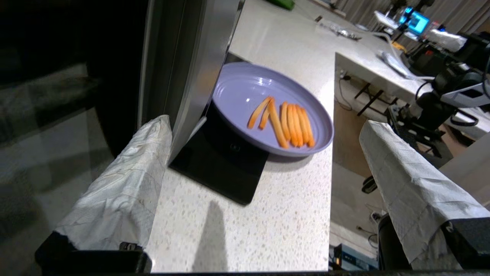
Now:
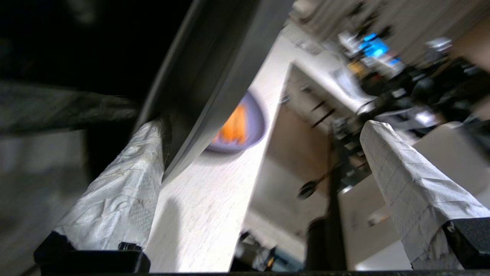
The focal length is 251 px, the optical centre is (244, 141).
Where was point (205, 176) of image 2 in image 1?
[285, 183]
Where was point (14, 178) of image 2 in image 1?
hidden
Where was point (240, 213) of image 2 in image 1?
[325, 217]
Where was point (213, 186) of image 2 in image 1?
[294, 192]
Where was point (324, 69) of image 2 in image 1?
[371, 54]
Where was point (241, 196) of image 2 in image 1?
[322, 198]
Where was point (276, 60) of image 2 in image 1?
[320, 55]
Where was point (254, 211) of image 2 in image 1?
hidden
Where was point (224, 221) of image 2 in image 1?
[313, 226]
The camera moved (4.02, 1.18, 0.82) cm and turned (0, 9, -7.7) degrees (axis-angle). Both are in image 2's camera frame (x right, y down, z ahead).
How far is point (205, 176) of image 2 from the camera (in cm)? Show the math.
Same point in image 1: (285, 183)
Lens distortion: small
Corrected for the turn = (285, 183) rotated by (0, -9, 7.7) degrees = (239, 185)
Shift in x = 239 - 205 = 34 px
Pixels from centre = 239 - 244 = -5 px
Depth = (focal length * move right - pixels from centre * move ahead) / shift = (251 * 4.02 - (-5) * 0.82) / 34 = (1009.02 - (-4.1)) / 34 = 1013.12 / 34 = 29.8 cm
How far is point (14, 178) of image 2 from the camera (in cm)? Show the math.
Same point in image 1: hidden, so can't triangulate
Estimated depth ~ 19.0 cm
